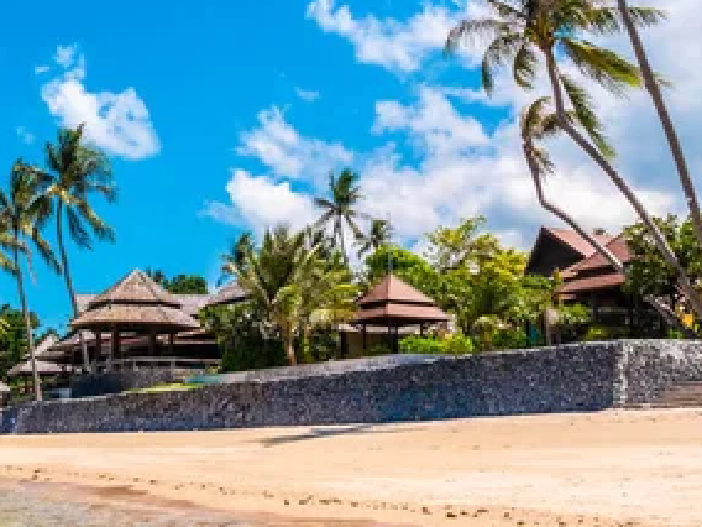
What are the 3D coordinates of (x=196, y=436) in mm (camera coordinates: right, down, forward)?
(-3896, 4276, 24264)

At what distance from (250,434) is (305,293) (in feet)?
41.6

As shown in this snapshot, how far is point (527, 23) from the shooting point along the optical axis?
22665mm

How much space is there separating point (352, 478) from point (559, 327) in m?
21.5

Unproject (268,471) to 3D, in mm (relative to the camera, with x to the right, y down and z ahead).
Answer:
(-1384, 3333, 15991)

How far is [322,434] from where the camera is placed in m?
20.0

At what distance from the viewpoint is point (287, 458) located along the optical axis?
56.4 ft

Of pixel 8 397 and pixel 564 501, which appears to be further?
pixel 8 397

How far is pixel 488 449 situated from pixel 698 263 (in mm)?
14873

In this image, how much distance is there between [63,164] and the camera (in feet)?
137

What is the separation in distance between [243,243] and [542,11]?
32126 mm

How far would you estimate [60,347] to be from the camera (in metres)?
48.3

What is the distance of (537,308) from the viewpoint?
1256 inches

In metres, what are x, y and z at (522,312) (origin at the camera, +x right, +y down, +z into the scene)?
(5.34, 1.48, 31.47)

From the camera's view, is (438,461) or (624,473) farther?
(438,461)

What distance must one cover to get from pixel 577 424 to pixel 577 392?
223cm

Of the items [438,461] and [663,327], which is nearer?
[438,461]

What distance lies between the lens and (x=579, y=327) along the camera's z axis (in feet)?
118

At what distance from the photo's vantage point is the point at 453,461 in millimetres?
14084

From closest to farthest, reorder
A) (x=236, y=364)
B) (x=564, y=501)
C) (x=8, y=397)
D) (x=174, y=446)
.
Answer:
(x=564, y=501), (x=174, y=446), (x=236, y=364), (x=8, y=397)

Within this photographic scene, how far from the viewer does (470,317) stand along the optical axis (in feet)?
105

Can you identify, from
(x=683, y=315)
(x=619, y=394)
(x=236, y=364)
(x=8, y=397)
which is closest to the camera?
(x=619, y=394)

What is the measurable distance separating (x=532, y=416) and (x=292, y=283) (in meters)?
18.2
